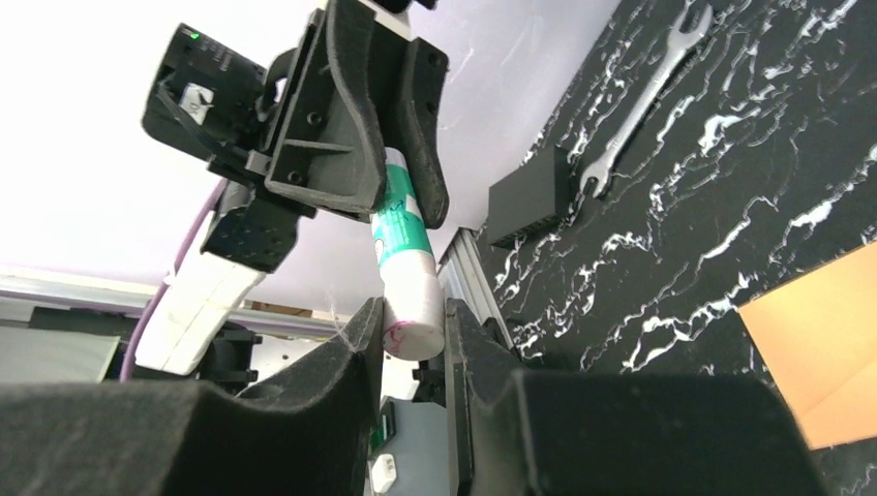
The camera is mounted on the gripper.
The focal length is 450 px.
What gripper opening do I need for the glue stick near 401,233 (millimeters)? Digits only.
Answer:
20
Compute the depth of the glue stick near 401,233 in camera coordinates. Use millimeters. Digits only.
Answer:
155
